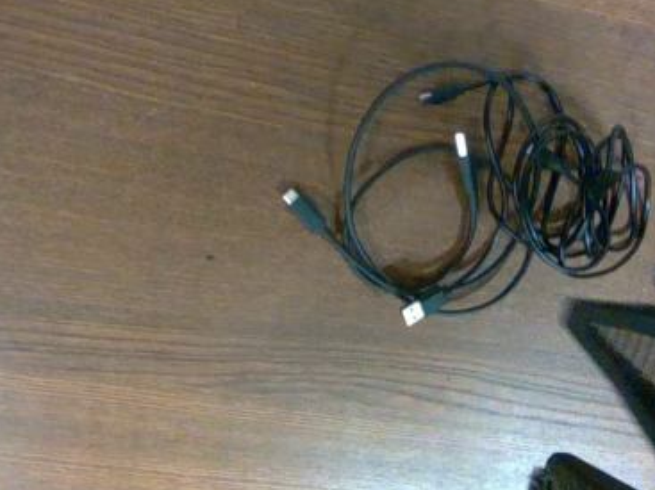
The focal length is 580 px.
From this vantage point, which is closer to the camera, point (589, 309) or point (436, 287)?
point (589, 309)

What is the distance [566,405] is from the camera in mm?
419

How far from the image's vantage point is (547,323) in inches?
16.15

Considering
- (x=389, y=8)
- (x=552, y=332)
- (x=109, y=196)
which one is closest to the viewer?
(x=109, y=196)

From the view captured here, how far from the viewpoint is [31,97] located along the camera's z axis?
32.5 cm

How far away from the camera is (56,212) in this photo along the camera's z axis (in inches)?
13.12

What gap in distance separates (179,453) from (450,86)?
0.957 ft

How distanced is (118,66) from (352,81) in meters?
0.141

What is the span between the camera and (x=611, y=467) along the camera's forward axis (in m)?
0.433

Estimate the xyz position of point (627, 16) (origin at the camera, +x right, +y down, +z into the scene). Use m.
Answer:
(0.194, -0.148, 0.403)

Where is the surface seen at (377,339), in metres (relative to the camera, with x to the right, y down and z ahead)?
(0.032, 0.063, 0.385)

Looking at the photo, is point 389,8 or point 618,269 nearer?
point 389,8

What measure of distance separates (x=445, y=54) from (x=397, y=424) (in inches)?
9.59

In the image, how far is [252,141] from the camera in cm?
35.6

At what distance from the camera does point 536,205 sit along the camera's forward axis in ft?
1.313

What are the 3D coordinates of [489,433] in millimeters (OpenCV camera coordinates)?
(112, 132, 409)

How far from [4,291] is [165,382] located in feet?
0.367

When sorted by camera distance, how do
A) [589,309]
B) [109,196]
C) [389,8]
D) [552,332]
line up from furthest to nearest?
1. [552,332]
2. [389,8]
3. [109,196]
4. [589,309]

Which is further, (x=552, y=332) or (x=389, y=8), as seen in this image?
(x=552, y=332)

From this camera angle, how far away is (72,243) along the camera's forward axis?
13.25 inches

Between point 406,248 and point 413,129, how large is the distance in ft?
0.249

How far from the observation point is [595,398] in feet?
1.391

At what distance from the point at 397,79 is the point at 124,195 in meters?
0.182
